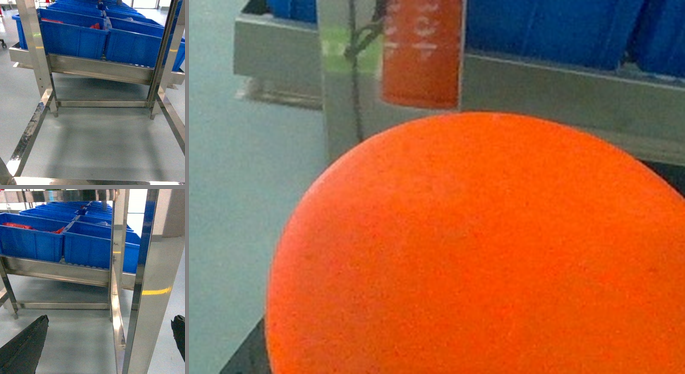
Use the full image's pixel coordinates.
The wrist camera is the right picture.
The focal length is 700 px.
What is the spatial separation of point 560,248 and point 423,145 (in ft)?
0.058

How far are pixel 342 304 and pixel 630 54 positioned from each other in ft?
2.997

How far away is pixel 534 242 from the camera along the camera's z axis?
67 millimetres

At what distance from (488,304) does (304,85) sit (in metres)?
0.803

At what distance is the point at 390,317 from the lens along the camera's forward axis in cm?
6.5

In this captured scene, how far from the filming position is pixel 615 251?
0.068 m

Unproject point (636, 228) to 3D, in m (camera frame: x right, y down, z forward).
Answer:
(0.019, 0.004, 0.069)

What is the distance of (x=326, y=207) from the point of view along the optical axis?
0.070m

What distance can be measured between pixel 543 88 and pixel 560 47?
68 mm

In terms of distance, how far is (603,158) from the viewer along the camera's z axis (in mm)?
73

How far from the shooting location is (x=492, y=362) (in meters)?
0.063

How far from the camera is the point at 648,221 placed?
0.069m

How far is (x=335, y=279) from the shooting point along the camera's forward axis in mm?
66

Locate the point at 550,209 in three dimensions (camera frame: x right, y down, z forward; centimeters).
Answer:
(1.1, 0.2, 6.9)
